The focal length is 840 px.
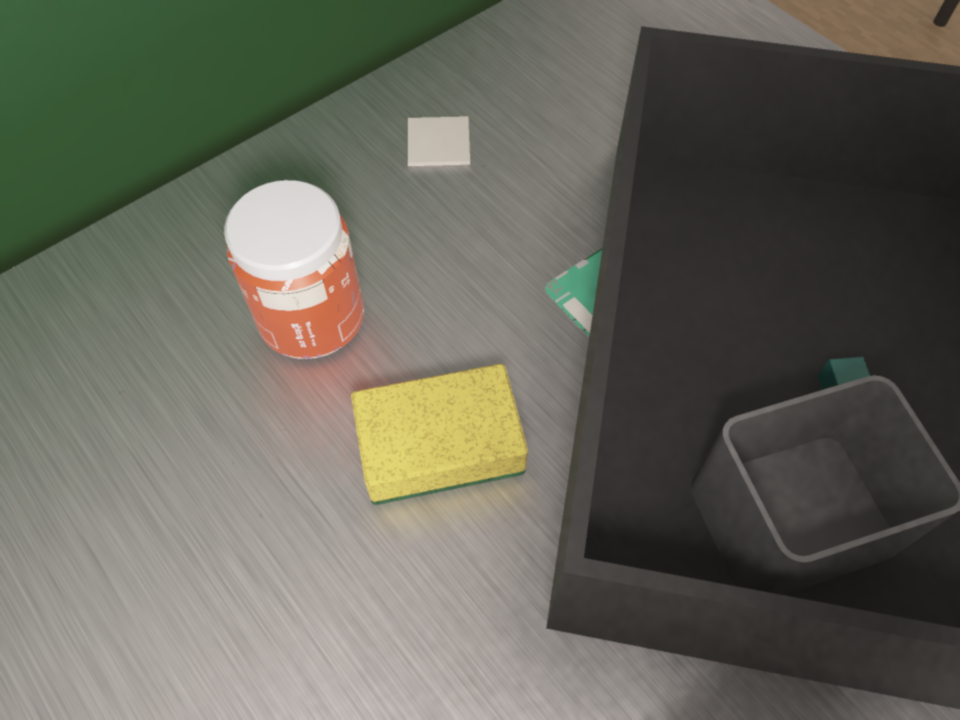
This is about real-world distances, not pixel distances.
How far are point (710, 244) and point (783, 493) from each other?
20.5 centimetres

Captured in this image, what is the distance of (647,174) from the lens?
68.1cm

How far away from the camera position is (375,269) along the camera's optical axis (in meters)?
0.636

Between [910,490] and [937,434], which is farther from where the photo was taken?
[937,434]

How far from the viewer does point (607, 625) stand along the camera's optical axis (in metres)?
0.468

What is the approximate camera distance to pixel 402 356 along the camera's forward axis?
598 millimetres

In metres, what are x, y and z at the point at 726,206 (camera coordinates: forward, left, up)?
(0.664, -0.196, 0.122)

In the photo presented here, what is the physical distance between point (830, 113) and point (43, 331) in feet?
1.969

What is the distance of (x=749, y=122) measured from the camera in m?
0.640

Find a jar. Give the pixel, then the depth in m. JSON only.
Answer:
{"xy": [295, 268], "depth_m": 0.506}

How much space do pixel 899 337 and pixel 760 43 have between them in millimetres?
232

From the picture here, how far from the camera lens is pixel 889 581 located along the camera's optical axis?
0.514m

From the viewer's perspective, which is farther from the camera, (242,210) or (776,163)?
(776,163)

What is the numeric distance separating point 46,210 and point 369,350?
0.376m

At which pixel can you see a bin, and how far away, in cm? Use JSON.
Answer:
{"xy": [822, 486], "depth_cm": 54.2}

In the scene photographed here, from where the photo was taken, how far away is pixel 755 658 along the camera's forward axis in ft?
1.538

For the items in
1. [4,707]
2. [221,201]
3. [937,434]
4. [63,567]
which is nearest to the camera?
[4,707]

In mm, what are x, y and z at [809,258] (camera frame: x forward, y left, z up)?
(638, -252, 78)

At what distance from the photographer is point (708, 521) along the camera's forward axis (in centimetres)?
52.7
